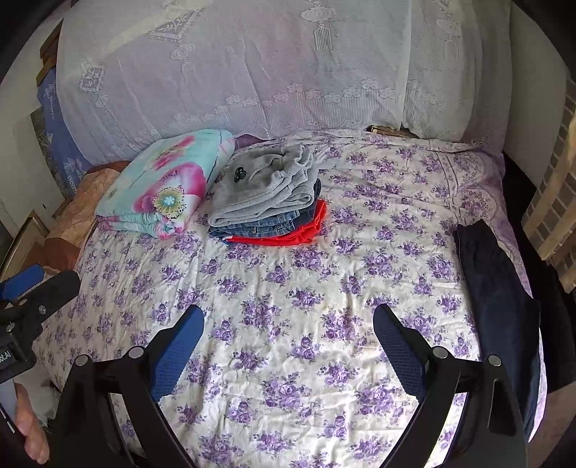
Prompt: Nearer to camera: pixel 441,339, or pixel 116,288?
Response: pixel 441,339

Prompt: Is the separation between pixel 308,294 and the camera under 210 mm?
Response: Nope.

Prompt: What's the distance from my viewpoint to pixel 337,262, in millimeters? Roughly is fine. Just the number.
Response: 463

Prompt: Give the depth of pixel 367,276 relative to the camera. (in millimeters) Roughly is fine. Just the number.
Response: 438

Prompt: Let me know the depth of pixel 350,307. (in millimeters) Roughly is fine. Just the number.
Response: 402

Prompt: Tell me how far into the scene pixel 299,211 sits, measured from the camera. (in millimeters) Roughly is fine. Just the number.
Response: 454

